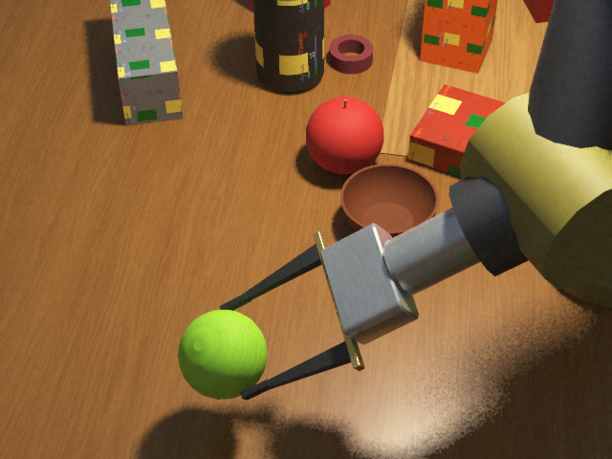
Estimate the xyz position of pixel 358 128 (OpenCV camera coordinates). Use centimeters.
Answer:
(5.4, -10.4, 111.8)

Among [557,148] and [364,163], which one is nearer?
[557,148]

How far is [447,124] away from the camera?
116.7 cm

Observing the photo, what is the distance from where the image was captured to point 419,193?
112.3 cm

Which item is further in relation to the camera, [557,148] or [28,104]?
[28,104]

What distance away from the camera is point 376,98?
1258 mm

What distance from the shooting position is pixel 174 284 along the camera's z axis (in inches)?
41.96

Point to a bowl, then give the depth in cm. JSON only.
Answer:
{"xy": [388, 198], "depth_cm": 113.6}

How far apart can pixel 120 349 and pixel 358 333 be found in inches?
10.93

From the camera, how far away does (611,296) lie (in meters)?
1.026

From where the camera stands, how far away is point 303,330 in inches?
40.35

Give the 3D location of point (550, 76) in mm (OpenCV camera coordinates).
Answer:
(173, -108, 770)

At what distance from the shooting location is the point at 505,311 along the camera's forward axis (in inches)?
40.89

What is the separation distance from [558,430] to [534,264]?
0.764 feet

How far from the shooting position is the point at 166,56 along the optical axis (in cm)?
120.5

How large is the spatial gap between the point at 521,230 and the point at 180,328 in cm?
38.6

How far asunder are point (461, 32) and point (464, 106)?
115 mm

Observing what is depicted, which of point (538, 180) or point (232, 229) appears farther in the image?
point (232, 229)
